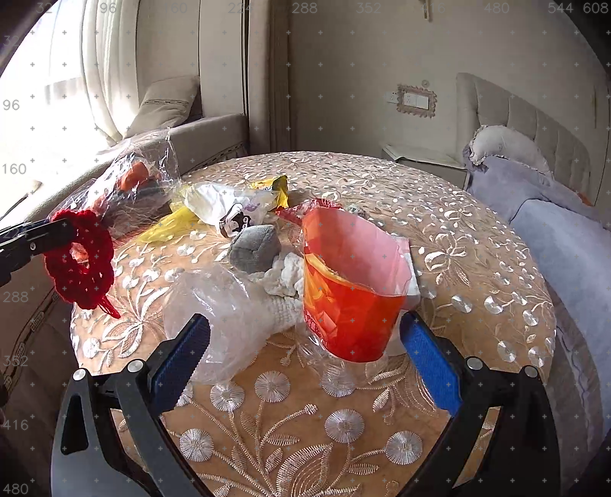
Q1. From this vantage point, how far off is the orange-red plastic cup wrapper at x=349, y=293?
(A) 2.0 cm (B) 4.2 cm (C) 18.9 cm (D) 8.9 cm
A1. D

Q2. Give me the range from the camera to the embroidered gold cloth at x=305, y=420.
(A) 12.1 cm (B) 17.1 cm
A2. A

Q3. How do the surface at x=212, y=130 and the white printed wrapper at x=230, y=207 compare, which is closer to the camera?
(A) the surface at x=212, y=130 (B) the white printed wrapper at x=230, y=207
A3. B

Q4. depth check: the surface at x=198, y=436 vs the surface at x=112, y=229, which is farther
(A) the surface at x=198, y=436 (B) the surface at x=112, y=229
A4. B

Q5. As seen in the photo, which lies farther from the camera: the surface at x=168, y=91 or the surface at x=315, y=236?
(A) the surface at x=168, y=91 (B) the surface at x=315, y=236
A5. A

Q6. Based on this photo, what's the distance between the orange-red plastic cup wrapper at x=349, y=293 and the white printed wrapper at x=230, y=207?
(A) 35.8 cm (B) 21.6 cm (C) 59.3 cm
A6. B

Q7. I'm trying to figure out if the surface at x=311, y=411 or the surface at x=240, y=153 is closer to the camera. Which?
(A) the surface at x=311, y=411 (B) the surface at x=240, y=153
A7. A

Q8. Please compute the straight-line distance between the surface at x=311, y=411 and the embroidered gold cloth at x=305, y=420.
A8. 0.7 cm

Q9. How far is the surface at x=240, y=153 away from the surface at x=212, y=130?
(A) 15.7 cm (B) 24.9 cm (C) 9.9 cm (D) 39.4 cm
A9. B

